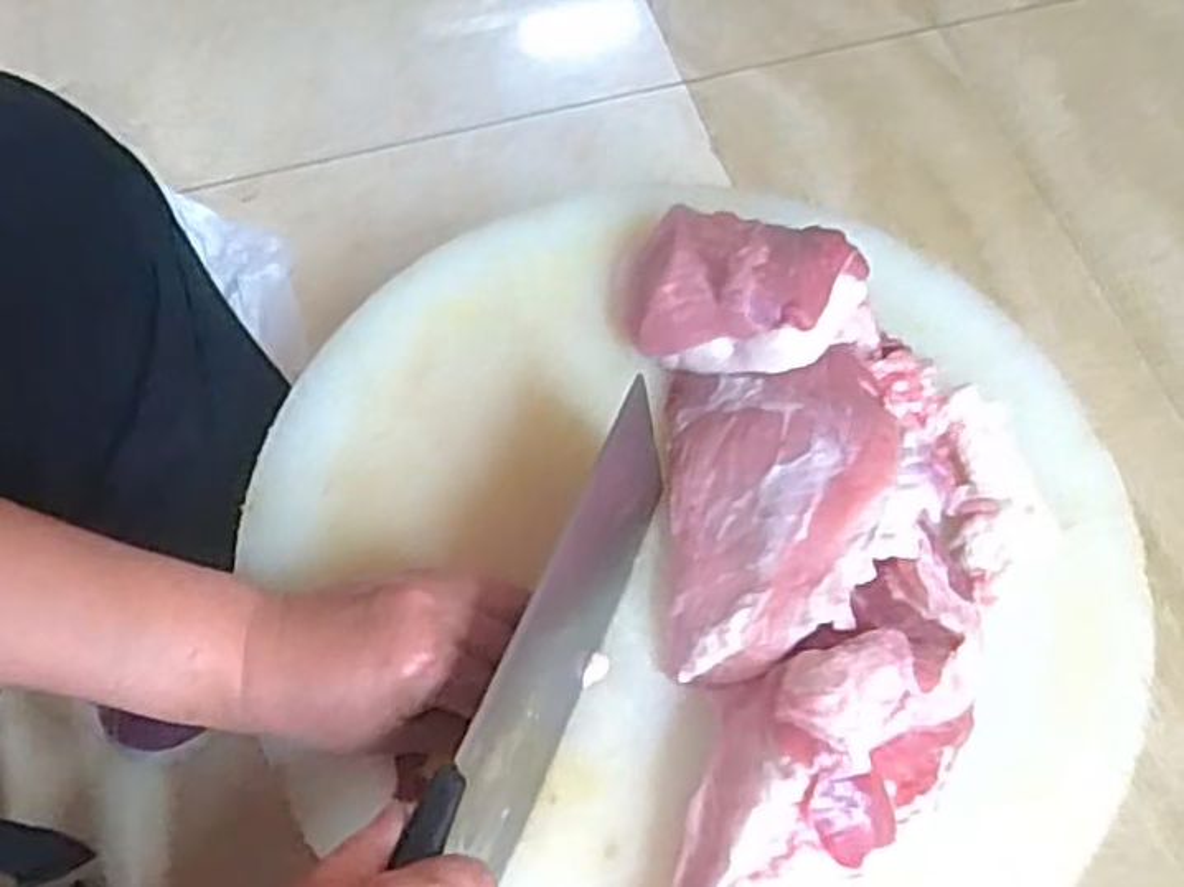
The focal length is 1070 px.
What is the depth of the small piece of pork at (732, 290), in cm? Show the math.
Edge pixels: (627, 290), (867, 290)
Real span ≈ 11.5 cm
Span in pixels = 867 - 627 = 240 px
Distance = focal length · real span / span in pixels = 1070 · 11.5 / 240 = 51.3 cm
